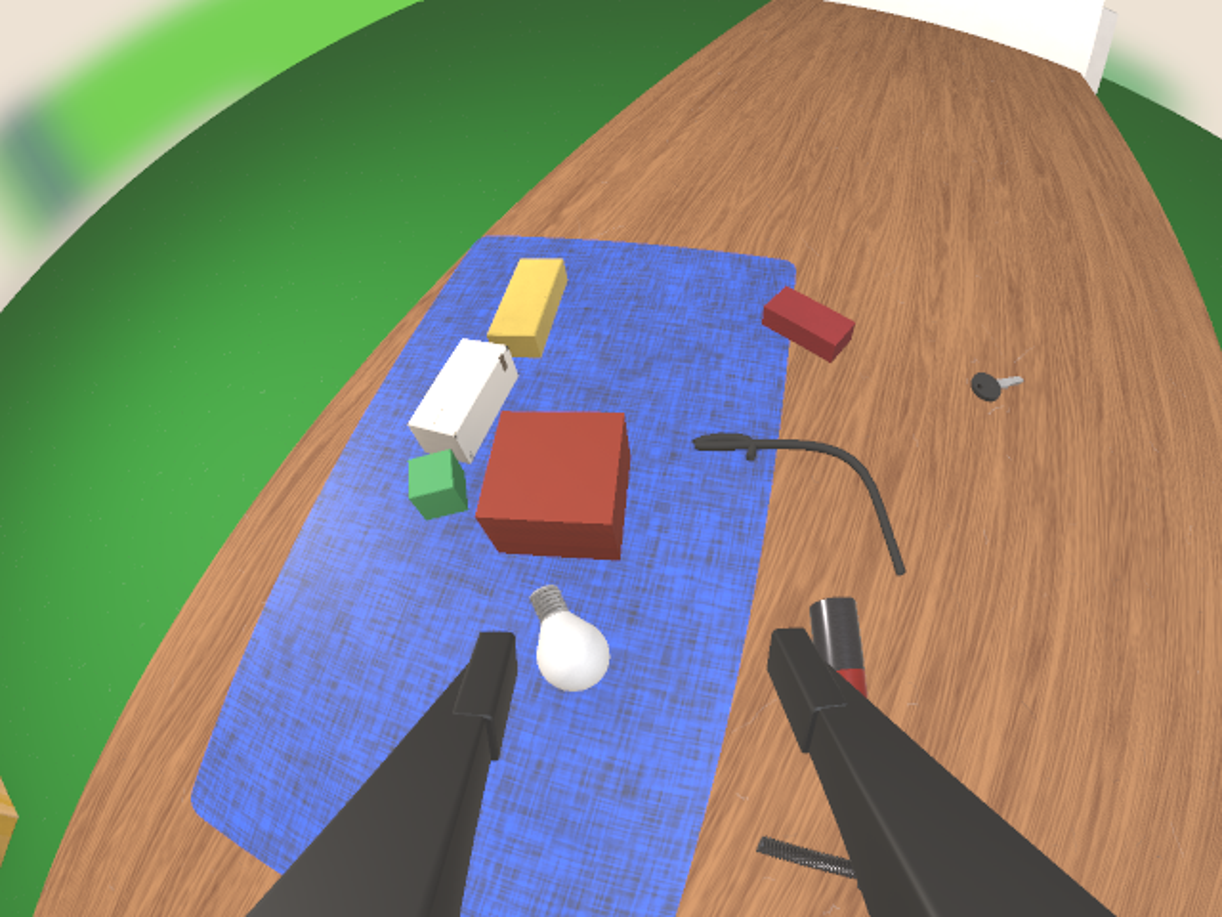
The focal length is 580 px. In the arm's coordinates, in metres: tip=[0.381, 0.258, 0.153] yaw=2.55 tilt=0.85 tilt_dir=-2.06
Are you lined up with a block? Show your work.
Block: pixel (556, 484)
Where the gripper would land if it went straight down: (659, 716)
Gap right in the picture ≈ -0.040 m
Gap up in the picture ≈ 0.095 m
Picture right, in the arm's axes = (cos(yaw), sin(yaw)) = (cos(2.55), sin(2.55)) = (-0.830, 0.558)
Picture up, in the arm's axes = (-sin(yaw), cos(yaw)) = (-0.558, -0.830)
Move = gap right × picture right + gap up × picture up = -0.040 × (-0.830, 0.558) + 0.095 × (-0.558, -0.830) = (-0.020, -0.101) m
Goal = tip + move = (0.381, 0.258) + (-0.020, -0.101) = (0.361, 0.157) m
Distance to move = √((-0.020)² + (-0.101)²) = 0.103 m
Lined up (within 0.02 m)? 0.103 ≥ 0.02, so no
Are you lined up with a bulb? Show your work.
Bulb: pixel (568, 644)
Where the gripper would land if it went straight down: (659, 716)
Gap right in the picture ≈ -0.034 m
Gap up in the picture ≈ 0.025 m
Picture right, in the arm's axes = (cos(yaw), sin(yaw)) = (cos(2.55), sin(2.55)) = (-0.830, 0.558)
Picture up, in the arm's axes = (-sin(yaw), cos(yaw)) = (-0.558, -0.830)
Move = gap right × picture right + gap up × picture up = -0.034 × (-0.830, 0.558) + 0.025 × (-0.558, -0.830) = (0.014, -0.040) m
Goal = tip + move = (0.381, 0.258) + (0.014, -0.040) = (0.395, 0.218) m
Distance to move = √(0.014² + (-0.040)²) = 0.042 m
Lined up (within 0.02 m)? 0.042 ≥ 0.02, so no
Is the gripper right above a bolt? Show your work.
Bolt: pixel (806, 856)
Where the gripper would land if it went straight down: (659, 716)
Gap right in the picture ≈ 0.056 m
Gap up in the picture ≈ -0.065 m
Picture right, in the arm's axes = (cos(yaw), sin(yaw)) = (cos(2.55), sin(2.55)) = (-0.830, 0.558)
Picture up, in the arm's axes = (-sin(yaw), cos(yaw)) = (-0.558, -0.830)
Move = gap right × picture right + gap up × picture up = 0.056 × (-0.830, 0.558) + (-0.065) × (-0.558, -0.830) = (-0.010, 0.085) m
Goal = tip + move = (0.381, 0.258) + (-0.010, 0.085) = (0.371, 0.343) m
Distance to move = √((-0.010)² + 0.085²) = 0.086 m
Lined up (within 0.02 m)? 0.086 ≥ 0.02, so no
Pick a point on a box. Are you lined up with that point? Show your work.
Box: pixel (464, 400)
Where the gripper would land if it went straight down: (659, 716)
Gap right in the picture ≈ -0.094 m
Gap up in the picture ≈ 0.156 m
Picture right, in the arm's axes = (cos(yaw), sin(yaw)) = (cos(2.55), sin(2.55)) = (-0.830, 0.558)
Picture up, in the arm's axes = (-sin(yaw), cos(yaw)) = (-0.558, -0.830)
Move = gap right × picture right + gap up × picture up = -0.094 × (-0.830, 0.558) + 0.156 × (-0.558, -0.830) = (-0.009, -0.182) m
Goal = tip + move = (0.381, 0.258) + (-0.009, -0.182) = (0.372, 0.076) m
Distance to move = √((-0.009)² + (-0.182)²) = 0.182 m
Lined up (within 0.02 m)? 0.182 ≥ 0.02, so no
